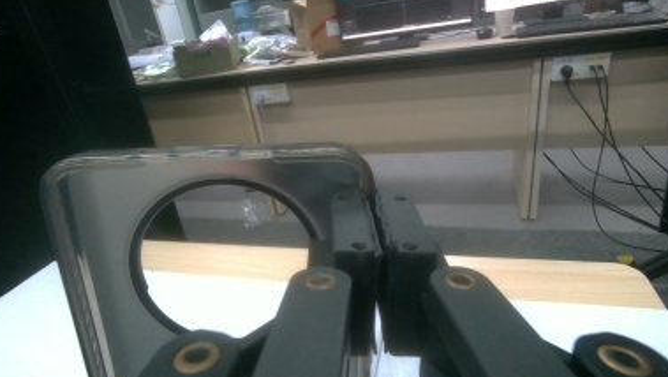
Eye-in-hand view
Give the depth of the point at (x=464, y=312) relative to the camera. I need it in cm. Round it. 6 centimeters
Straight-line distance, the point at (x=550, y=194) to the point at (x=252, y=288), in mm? 1757 millimeters
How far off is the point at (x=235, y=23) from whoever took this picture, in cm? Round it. 361 centimeters
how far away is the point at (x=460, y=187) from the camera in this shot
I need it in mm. 2013 millimeters
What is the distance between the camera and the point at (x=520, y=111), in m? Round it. 1.47 meters
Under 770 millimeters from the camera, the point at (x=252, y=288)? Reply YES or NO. YES
